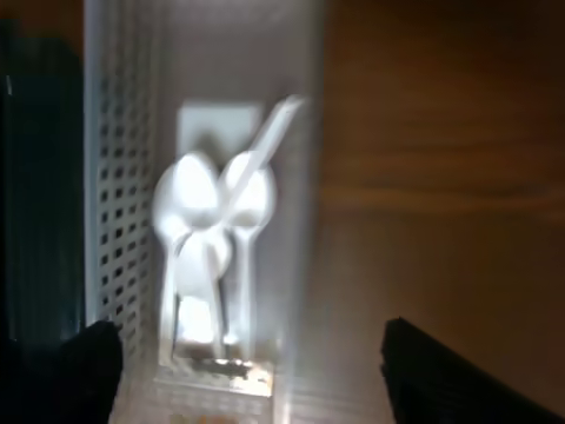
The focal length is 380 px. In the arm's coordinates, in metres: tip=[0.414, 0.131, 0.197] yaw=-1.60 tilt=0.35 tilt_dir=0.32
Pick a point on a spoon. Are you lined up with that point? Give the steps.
Spoon: pixel (250, 217)
Going straight down, the gripper lands at: (278, 227)
Offset right in the image ≈ -0.020 m
Offset up in the image ≈ 0.009 m
Image right, in the arm's axes = (cos(yaw), sin(yaw)) = (cos(-1.60), sin(-1.60)) = (-0.029, -1.000)
Image up, in the arm's axes = (-sin(yaw), cos(yaw)) = (1.000, -0.029)
Move = offset right × image right + offset up × image up = -0.020 × (-0.029, -1.000) + 0.009 × (1.000, -0.029) = (0.010, 0.020) m
Goal = tip + move = (0.414, 0.131) + (0.010, 0.020) = (0.424, 0.151) m
Distance to move = √(0.010² + 0.020²) = 0.022 m
Lined up (within 0.02 m)? 0.022 ≥ 0.02, so no
